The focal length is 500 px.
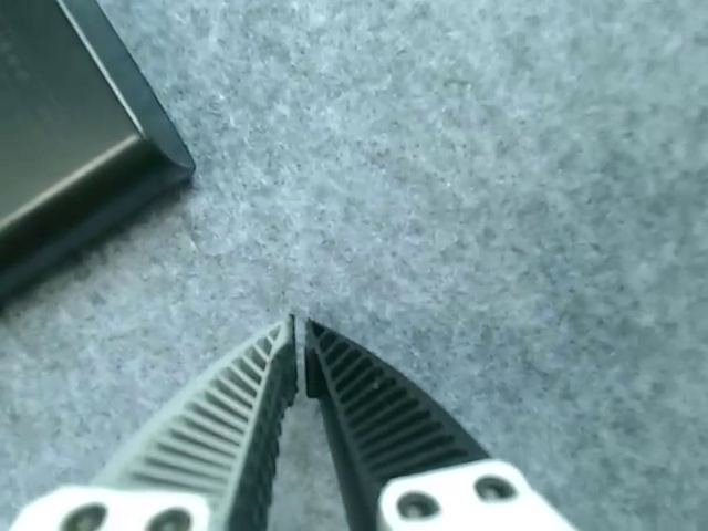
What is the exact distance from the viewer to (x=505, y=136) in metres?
0.126

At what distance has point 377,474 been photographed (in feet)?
0.270

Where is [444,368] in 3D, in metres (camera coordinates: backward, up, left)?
(-0.131, -0.026, -0.024)

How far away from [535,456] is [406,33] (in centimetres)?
11.4

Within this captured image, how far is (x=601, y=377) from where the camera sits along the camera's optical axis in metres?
0.129

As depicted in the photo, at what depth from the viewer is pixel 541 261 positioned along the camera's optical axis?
12.7cm

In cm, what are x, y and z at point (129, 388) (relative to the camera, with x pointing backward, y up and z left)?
(-13.6, -3.3, 6.1)

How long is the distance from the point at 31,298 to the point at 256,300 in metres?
0.061

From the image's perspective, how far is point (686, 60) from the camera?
0.122 metres

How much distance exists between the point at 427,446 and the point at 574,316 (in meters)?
0.063

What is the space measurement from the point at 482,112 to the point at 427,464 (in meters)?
0.086

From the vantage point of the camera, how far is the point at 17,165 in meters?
0.106

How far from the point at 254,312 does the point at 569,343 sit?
8.2cm

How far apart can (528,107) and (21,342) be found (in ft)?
0.483

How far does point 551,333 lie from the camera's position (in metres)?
0.129

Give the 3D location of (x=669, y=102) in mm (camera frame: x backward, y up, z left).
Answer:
(-123, 41, -78)

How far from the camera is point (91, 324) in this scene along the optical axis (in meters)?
0.135

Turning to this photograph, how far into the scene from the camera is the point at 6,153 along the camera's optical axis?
10.6 centimetres
